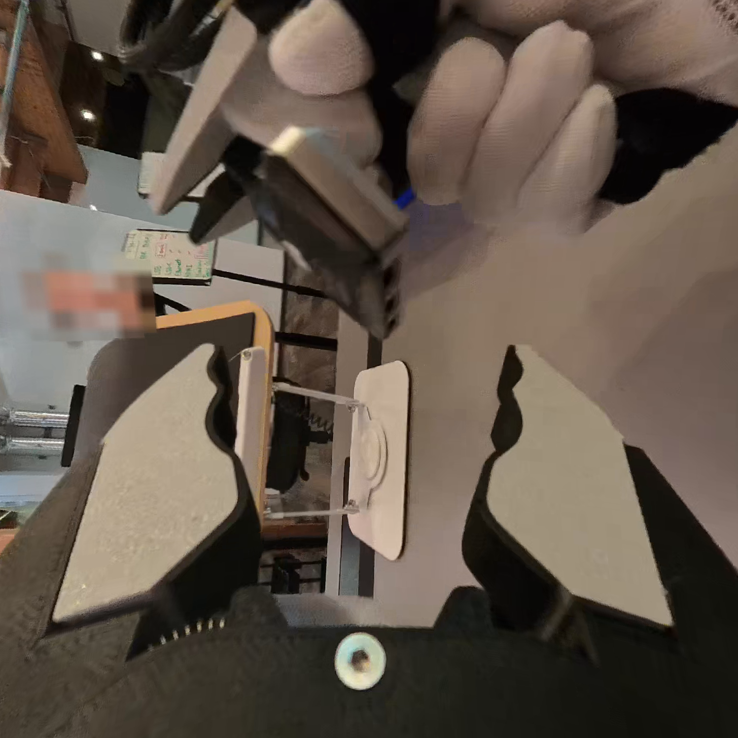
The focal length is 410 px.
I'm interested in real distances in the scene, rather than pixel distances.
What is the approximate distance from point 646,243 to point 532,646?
0.836 ft

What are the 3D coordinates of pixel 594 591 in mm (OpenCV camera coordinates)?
(33, 33, 60)

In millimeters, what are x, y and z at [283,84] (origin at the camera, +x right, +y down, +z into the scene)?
(-26, -86, 126)

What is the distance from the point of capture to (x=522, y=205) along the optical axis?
140 millimetres

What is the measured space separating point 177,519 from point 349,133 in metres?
0.116

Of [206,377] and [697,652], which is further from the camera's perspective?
[206,377]

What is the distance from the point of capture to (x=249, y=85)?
12.6 centimetres

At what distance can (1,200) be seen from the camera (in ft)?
13.076

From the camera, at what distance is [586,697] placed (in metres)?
0.046

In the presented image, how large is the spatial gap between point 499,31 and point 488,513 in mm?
139

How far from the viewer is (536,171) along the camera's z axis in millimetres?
129

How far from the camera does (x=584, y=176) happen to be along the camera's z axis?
122mm

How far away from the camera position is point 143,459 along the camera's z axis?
3.18 inches

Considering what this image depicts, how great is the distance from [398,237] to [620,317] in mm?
204

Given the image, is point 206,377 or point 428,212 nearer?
point 206,377

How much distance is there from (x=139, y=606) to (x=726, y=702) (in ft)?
0.250

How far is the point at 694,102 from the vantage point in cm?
11.7

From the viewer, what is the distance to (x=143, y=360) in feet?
1.739

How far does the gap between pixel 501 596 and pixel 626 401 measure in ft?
0.687

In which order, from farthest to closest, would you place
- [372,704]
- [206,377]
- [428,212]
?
[428,212] > [206,377] > [372,704]

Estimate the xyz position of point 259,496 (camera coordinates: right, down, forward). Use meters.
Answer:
(-0.112, 0.132, 0.415)

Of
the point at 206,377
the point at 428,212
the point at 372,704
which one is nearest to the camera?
the point at 372,704
